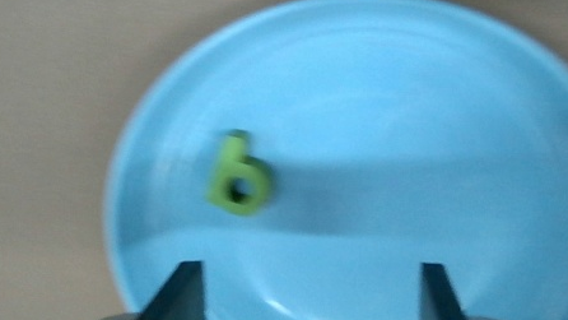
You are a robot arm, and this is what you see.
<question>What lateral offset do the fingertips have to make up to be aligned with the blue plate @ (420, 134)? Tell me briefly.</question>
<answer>41 mm to the right.</answer>
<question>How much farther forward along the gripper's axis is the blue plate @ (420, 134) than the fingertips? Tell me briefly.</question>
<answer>About 35 mm, forward only.</answer>
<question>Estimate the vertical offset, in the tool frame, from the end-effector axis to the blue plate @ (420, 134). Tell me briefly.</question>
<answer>Just 51 mm up.</answer>
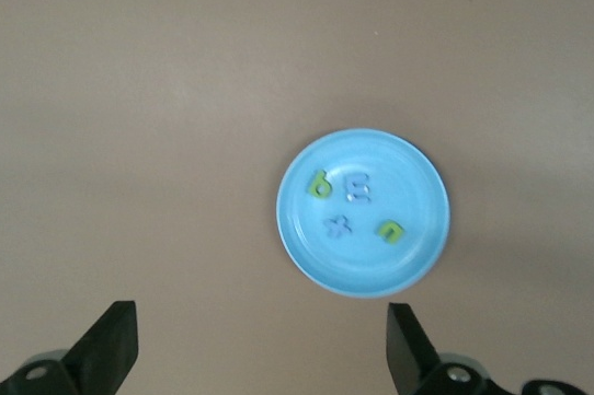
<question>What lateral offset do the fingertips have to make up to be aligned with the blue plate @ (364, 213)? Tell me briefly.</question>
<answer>102 mm to the right.</answer>
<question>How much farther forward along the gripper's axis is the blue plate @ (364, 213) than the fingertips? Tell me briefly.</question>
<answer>About 354 mm, forward only.</answer>
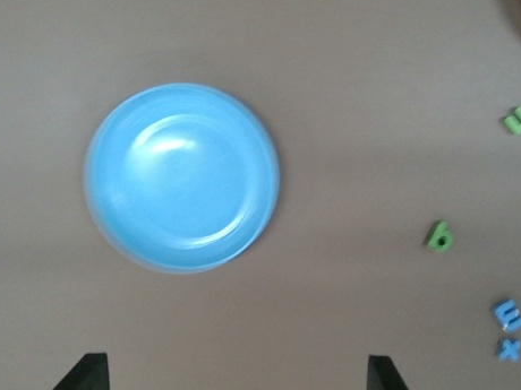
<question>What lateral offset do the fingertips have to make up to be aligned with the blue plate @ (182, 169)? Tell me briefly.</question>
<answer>80 mm to the left.</answer>
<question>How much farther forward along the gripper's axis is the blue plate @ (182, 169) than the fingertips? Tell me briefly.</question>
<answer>About 322 mm, forward only.</answer>
